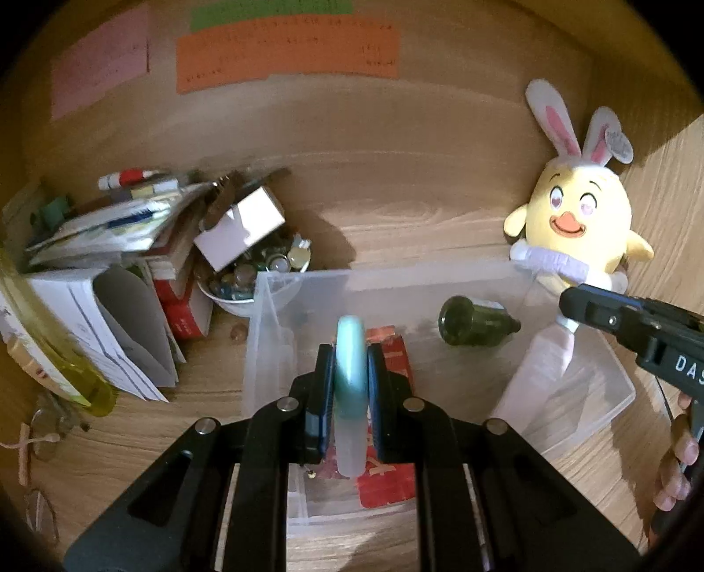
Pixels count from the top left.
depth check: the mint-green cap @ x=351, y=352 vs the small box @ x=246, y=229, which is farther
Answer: The small box, by depth.
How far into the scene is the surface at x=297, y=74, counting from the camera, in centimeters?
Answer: The depth is 18.3cm.
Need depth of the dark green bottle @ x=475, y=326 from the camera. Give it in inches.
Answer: Approximately 7.8in.
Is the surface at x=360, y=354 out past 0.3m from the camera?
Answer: nope
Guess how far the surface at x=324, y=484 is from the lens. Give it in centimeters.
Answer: Maybe 14.2cm.
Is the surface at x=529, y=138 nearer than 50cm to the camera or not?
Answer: yep
